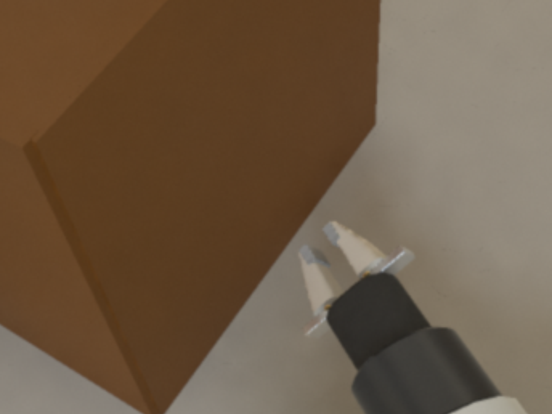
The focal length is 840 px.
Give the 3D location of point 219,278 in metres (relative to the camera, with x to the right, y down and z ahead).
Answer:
(-0.043, 0.054, 0.630)

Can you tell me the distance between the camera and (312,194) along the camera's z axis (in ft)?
2.403

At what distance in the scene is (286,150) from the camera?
0.645 m

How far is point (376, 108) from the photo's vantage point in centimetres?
78.7

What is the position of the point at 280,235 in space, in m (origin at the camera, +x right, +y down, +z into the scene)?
(0.002, 0.024, 0.704)

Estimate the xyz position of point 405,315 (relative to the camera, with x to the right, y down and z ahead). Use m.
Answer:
(0.078, 0.067, 0.528)

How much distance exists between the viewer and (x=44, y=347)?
0.667m

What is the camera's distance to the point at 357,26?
2.197ft

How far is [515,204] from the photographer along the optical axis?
2.424ft

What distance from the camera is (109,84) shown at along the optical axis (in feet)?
1.365

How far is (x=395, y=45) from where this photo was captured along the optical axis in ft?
2.835

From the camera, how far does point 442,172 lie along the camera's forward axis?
30.12 inches
